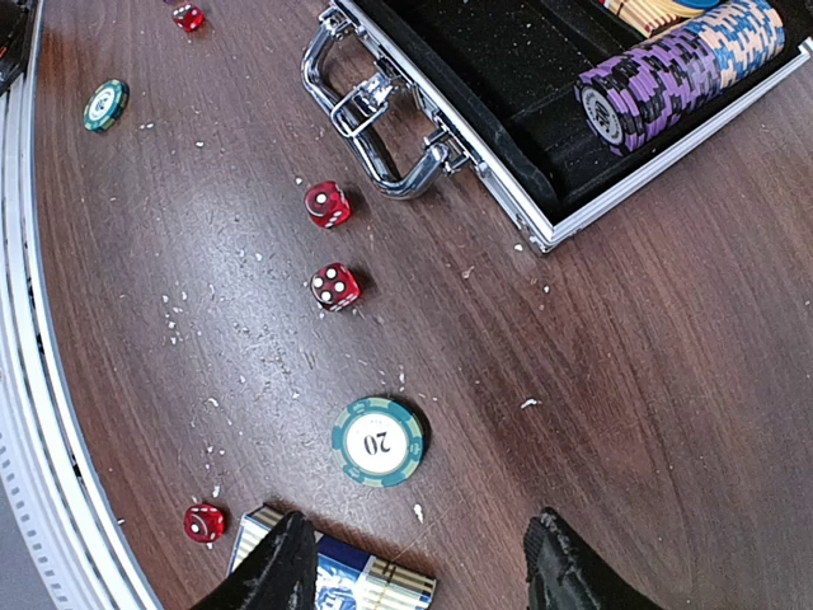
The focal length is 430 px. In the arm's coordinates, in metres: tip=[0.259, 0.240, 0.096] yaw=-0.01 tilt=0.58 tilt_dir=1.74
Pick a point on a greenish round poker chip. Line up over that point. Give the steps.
Greenish round poker chip: at (376, 432)
Going straight down, the gripper lands at: (443, 459)
Error right in the image ≈ -0.027 m
Error up in the image ≈ 0.014 m
Image right, in the arm's axes = (cos(yaw), sin(yaw)) = (cos(-0.01), sin(-0.01)) = (1.000, -0.010)
Image up, in the arm's axes = (-sin(yaw), cos(yaw)) = (0.010, 1.000)
Move = error right × image right + error up × image up = -0.027 × (1.000, -0.010) + 0.014 × (0.010, 1.000) = (-0.027, 0.014) m
Goal = tip + move = (0.259, 0.240) + (-0.027, 0.014) = (0.232, 0.254) m
Length of the move = √((-0.027)² + 0.014²) = 0.030 m
Lined up before moving (within 0.02 m)? 0.030 ≥ 0.02, so no
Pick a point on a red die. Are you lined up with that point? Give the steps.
Red die: at (334, 286)
Going straight down, the gripper lands at: (443, 459)
Error right in the image ≈ -0.042 m
Error up in the image ≈ 0.075 m
Image right, in the arm's axes = (cos(yaw), sin(yaw)) = (cos(-0.01), sin(-0.01)) = (1.000, -0.010)
Image up, in the arm's axes = (-sin(yaw), cos(yaw)) = (0.010, 1.000)
Move = error right × image right + error up × image up = -0.042 × (1.000, -0.010) + 0.075 × (0.010, 1.000) = (-0.041, 0.075) m
Goal = tip + move = (0.259, 0.240) + (-0.041, 0.075) = (0.218, 0.315) m
Length of the move = √((-0.041)² + 0.075²) = 0.085 m
Lined up (within 0.02 m)? 0.085 ≥ 0.02, so no
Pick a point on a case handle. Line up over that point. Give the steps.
Case handle: at (353, 113)
Going straight down, the gripper lands at: (443, 459)
Error right in the image ≈ -0.035 m
Error up in the image ≈ 0.156 m
Image right, in the arm's axes = (cos(yaw), sin(yaw)) = (cos(-0.01), sin(-0.01)) = (1.000, -0.010)
Image up, in the arm's axes = (-sin(yaw), cos(yaw)) = (0.010, 1.000)
Move = error right × image right + error up × image up = -0.035 × (1.000, -0.010) + 0.156 × (0.010, 1.000) = (-0.033, 0.156) m
Goal = tip + move = (0.259, 0.240) + (-0.033, 0.156) = (0.226, 0.396) m
Length of the move = √((-0.033)² + 0.156²) = 0.159 m
Lined up before moving (within 0.02 m)? 0.159 ≥ 0.02, so no
